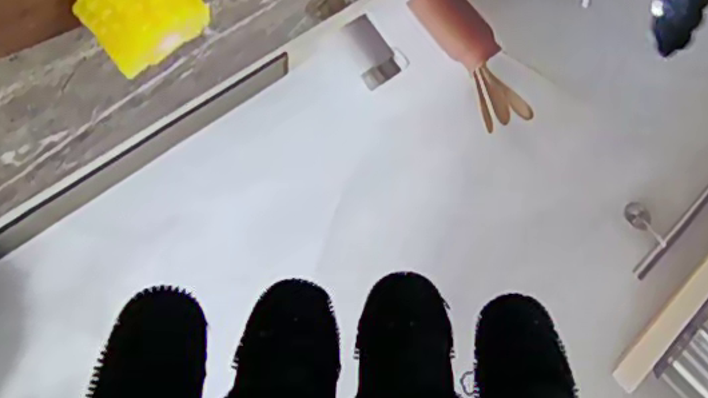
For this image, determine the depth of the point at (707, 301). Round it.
32 in
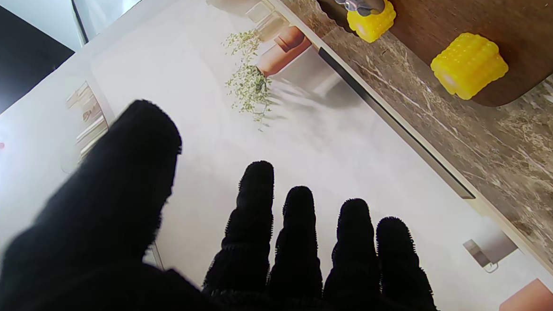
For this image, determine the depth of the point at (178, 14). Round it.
37 in
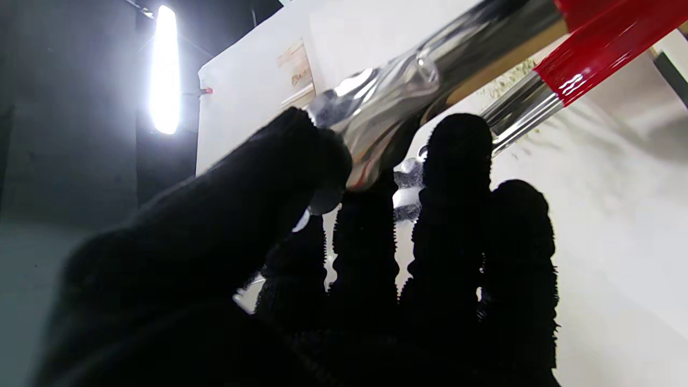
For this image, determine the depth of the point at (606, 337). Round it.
17 in
